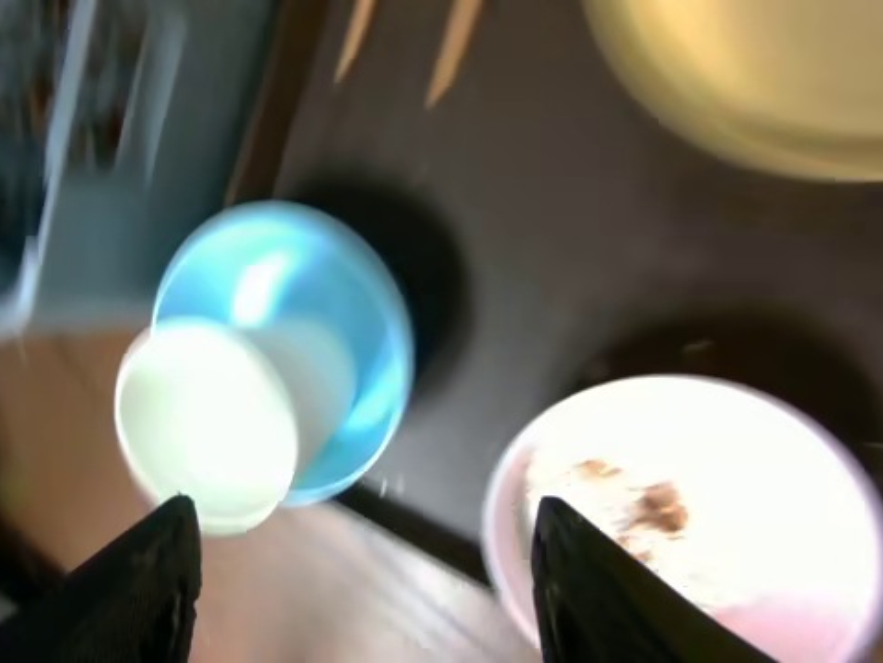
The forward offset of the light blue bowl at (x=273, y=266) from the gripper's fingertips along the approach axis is 0.185 meters.
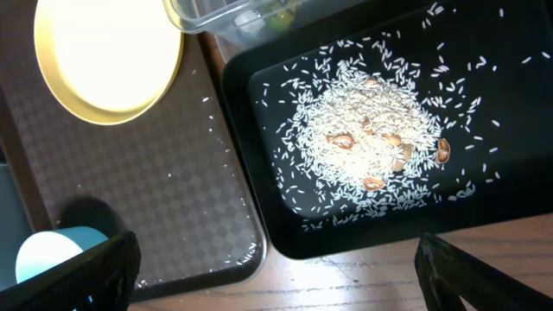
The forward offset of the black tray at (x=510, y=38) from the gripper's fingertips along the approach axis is 0.166 meters.
